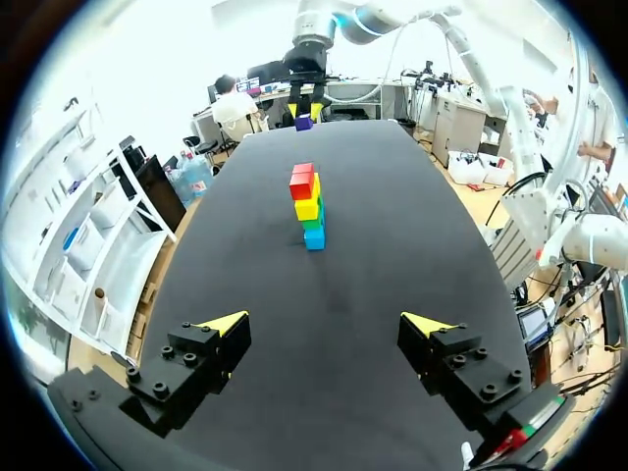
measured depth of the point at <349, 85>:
2260mm
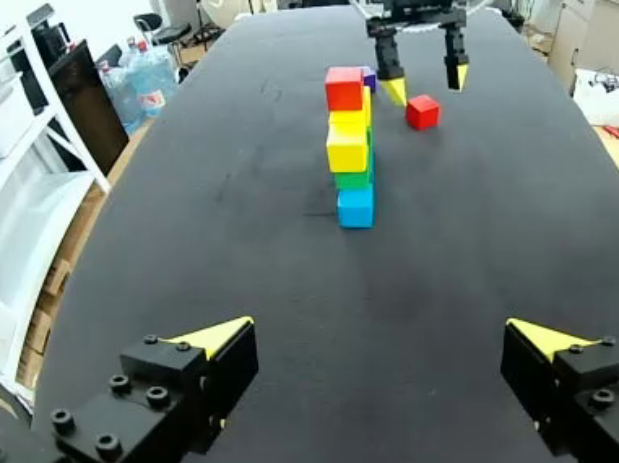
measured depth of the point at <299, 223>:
342mm
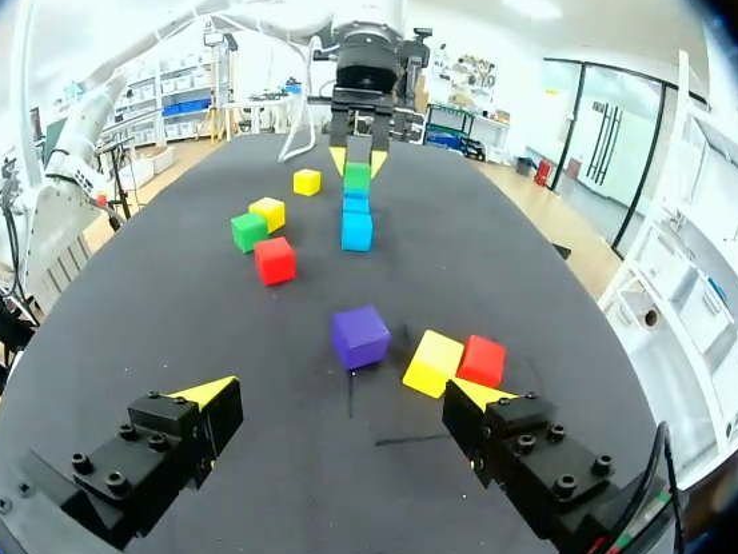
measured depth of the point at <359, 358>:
184mm
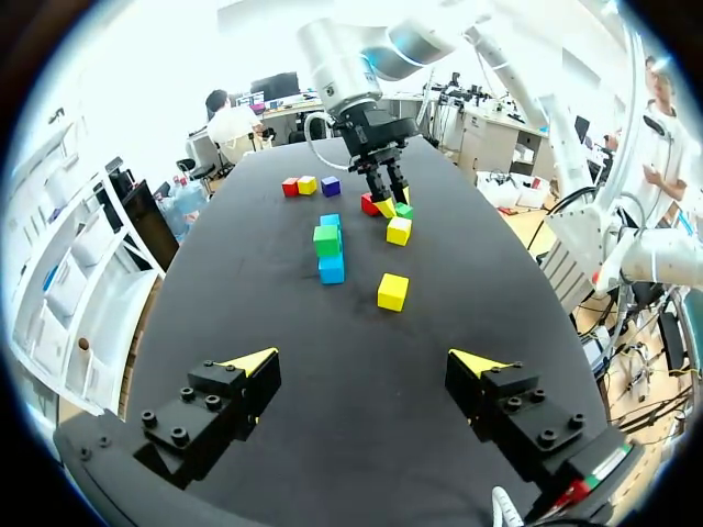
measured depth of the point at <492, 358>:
227mm
